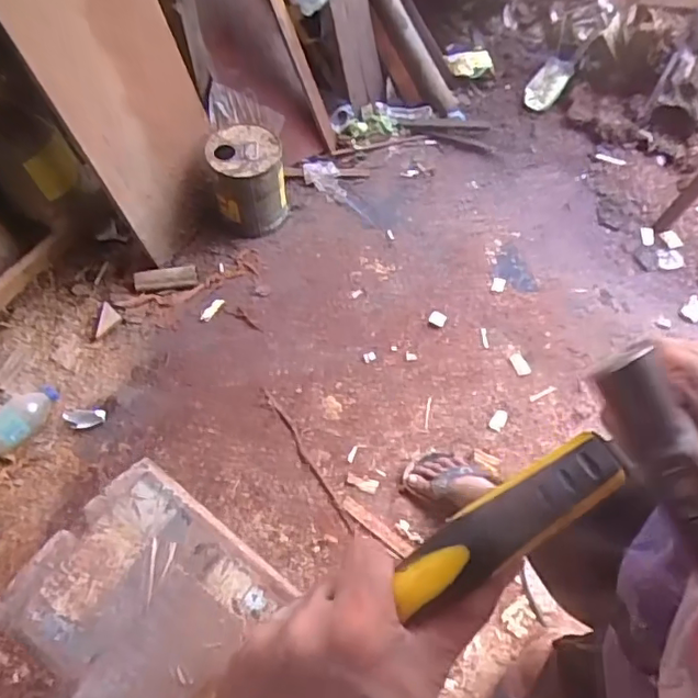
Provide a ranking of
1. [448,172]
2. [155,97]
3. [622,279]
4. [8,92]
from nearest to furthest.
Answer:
[8,92]
[155,97]
[622,279]
[448,172]

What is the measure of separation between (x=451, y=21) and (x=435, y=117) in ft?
1.531

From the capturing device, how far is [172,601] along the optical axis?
12.11 inches

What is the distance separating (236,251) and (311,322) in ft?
0.922

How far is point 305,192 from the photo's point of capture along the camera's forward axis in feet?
5.212

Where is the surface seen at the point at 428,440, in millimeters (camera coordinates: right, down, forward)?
(167, 192, 1279)

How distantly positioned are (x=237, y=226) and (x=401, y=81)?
2.192ft

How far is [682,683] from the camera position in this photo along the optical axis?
323mm

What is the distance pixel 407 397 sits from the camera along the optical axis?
4.314 ft

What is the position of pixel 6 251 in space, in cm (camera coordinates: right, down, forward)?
(-77.7, -22.0, 138.3)

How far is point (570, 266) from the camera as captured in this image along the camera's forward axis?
149.2 centimetres

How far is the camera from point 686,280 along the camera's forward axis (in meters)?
1.458

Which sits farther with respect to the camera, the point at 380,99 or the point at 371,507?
the point at 380,99

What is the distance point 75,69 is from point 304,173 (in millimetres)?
635

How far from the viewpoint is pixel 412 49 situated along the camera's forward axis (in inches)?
66.54

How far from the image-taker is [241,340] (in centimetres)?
137.8

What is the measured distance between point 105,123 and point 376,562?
3.867 ft

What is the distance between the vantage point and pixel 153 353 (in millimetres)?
1374

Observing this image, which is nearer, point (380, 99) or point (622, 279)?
point (622, 279)

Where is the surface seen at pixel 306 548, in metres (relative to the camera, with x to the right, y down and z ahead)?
(-0.081, 0.382, 1.170)

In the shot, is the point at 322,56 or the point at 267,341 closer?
the point at 267,341

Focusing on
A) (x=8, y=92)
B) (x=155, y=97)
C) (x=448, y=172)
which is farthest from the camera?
(x=448, y=172)

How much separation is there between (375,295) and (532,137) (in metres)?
0.684
